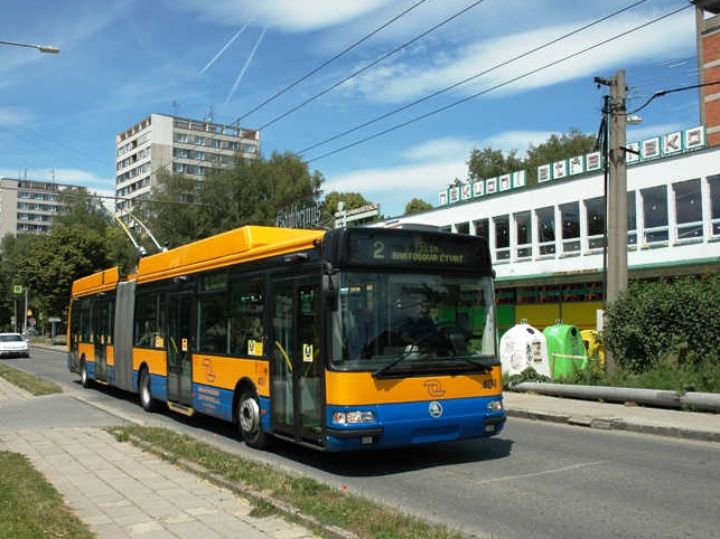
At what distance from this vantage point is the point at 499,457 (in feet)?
30.3

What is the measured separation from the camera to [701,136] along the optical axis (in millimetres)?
26842

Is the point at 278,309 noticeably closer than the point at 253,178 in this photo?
Yes

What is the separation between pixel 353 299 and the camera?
26.4ft

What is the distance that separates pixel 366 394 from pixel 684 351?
9.39 m

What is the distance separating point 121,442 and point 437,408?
474 cm

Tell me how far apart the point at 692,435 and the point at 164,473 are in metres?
7.47

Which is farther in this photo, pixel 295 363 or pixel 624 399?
pixel 624 399

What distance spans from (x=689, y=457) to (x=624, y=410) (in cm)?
406

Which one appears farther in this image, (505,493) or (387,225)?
(387,225)

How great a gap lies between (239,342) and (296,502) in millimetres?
4287

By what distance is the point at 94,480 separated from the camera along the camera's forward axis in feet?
25.2

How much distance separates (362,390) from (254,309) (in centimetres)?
267

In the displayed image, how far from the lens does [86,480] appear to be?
769 centimetres

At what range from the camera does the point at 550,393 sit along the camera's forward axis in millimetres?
15980

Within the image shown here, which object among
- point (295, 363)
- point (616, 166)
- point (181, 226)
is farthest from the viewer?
point (181, 226)

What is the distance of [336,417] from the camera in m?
7.84

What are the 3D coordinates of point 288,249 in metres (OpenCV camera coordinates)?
(-0.91, -0.25, 9.20)

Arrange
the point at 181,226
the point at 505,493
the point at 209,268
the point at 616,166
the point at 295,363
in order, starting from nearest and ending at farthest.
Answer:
the point at 505,493
the point at 295,363
the point at 209,268
the point at 616,166
the point at 181,226

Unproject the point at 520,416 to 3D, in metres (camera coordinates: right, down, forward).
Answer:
(2.98, 2.75, 13.65)

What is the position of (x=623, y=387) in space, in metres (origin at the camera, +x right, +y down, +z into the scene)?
(5.23, 2.35, 14.65)

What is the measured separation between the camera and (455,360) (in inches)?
335

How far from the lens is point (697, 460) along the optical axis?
357 inches
